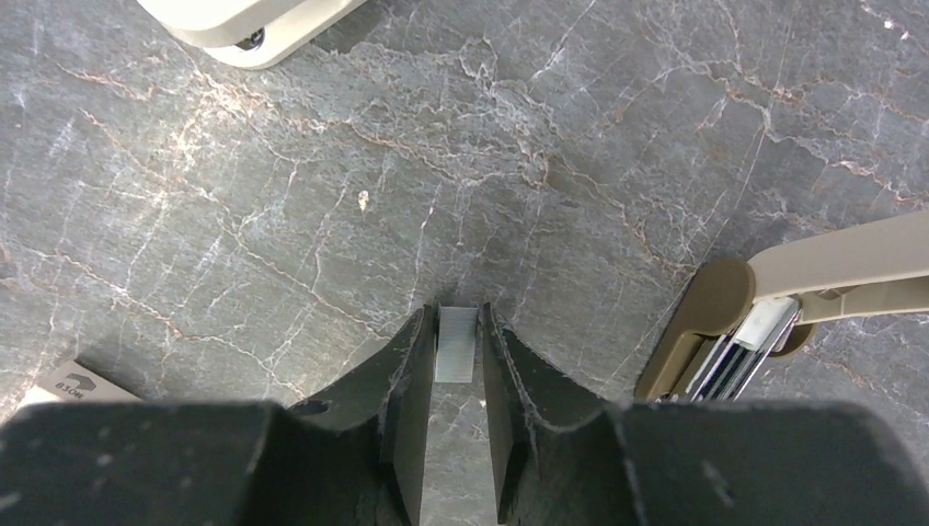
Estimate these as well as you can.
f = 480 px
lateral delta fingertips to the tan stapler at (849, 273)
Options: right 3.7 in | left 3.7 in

right 3.7 in

